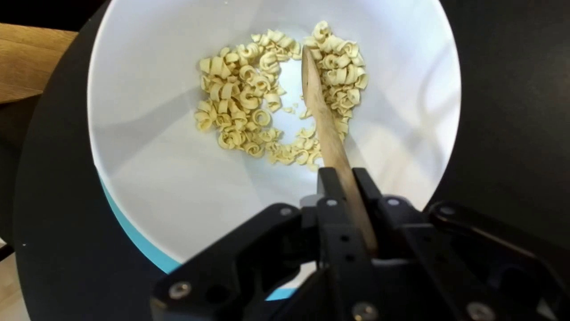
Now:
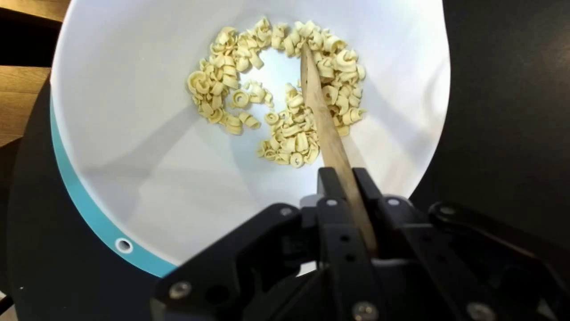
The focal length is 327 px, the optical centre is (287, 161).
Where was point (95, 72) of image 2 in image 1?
[114, 62]
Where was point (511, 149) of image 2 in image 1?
[508, 178]
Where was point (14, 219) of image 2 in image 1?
[22, 180]
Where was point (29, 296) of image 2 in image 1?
[30, 253]
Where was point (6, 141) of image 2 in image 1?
[19, 93]
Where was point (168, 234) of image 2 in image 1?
[167, 222]
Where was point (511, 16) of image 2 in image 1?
[529, 48]
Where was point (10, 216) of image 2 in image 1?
[19, 177]
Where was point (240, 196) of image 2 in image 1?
[239, 190]
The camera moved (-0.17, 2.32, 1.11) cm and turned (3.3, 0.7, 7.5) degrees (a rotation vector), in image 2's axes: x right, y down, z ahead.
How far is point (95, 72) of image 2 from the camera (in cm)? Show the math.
In image 1: (114, 62)
Lens distortion: small
With the camera's turn undone = (114, 62) rotated by (-3.3, -0.7, -7.5) degrees = (101, 105)
Parallax in y = 105 - 72 = 33 px
Pixels from centre = 105 - 161 = -56 px
Depth = (focal length * move down - pixels from centre * move ahead) / parallax = (327 * 2.32 - (-56) * 1.11) / 33 = (758.64 - (-62.16)) / 33 = 820.8 / 33 = 24.9 cm
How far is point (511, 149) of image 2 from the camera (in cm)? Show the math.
In image 1: (508, 178)
Lens distortion: small
With the camera's turn undone = (508, 178) rotated by (-3.3, -0.7, -7.5) degrees = (504, 168)
Parallax in y = 168 - 149 = 19 px
Pixels from centre = 168 - 161 = 7 px
Depth = (focal length * move down - pixels from centre * move ahead) / parallax = (327 * 2.32 - 7 * 1.11) / 19 = (758.64 - 7.77) / 19 = 750.87 / 19 = 39.5 cm
